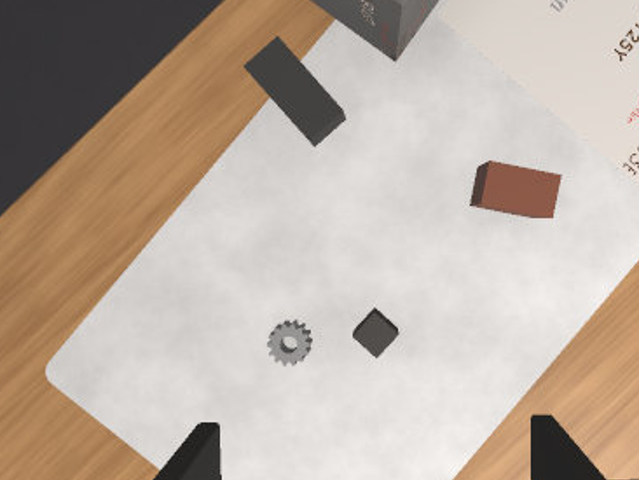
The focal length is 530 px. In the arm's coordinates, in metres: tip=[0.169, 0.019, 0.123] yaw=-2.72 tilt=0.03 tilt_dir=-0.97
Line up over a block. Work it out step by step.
Block: at (376, 332)
Going straight down, the gripper lands at: (377, 320)
Offset right in the picture ≈ -0.001 m
Offset up in the picture ≈ -0.009 m
Picture right, in the arm's axes = (cos(yaw), sin(yaw)) = (cos(-2.72), sin(-2.72)) = (-0.912, -0.409)
Picture up, in the arm's axes = (-sin(yaw), cos(yaw)) = (0.409, -0.912)
Move = offset right * picture right + offset up * picture up = -0.001 * (-0.912, -0.409) + (-0.009) * (0.409, -0.912) = (-0.003, 0.009) m
New position = tip + move = (0.169, 0.019) + (-0.003, 0.009) = (0.166, 0.028) m
Distance to move = sqrt((-0.003)^2 + 0.009^2) = 0.009 m
Already lined up (within 0.02 m)? 0.009 < 0.02, so yes
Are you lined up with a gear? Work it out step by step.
Gear: at (285, 351)
Going straight down, the gripper lands at: (377, 320)
Offset right in the picture ≈ -0.063 m
Offset up in the picture ≈ -0.022 m
Picture right, in the arm's axes = (cos(yaw), sin(yaw)) = (cos(-2.72), sin(-2.72)) = (-0.912, -0.409)
Picture up, in the arm's axes = (-sin(yaw), cos(yaw)) = (0.409, -0.912)
Move = offset right * picture right + offset up * picture up = -0.063 * (-0.912, -0.409) + (-0.022) * (0.409, -0.912) = (0.048, 0.046) m
New position = tip + move = (0.169, 0.019) + (0.048, 0.046) = (0.217, 0.065) m
Distance to move = sqrt(0.048^2 + 0.046^2) = 0.066 m
Lined up (within 0.02 m)? 0.066 >= 0.02, so no
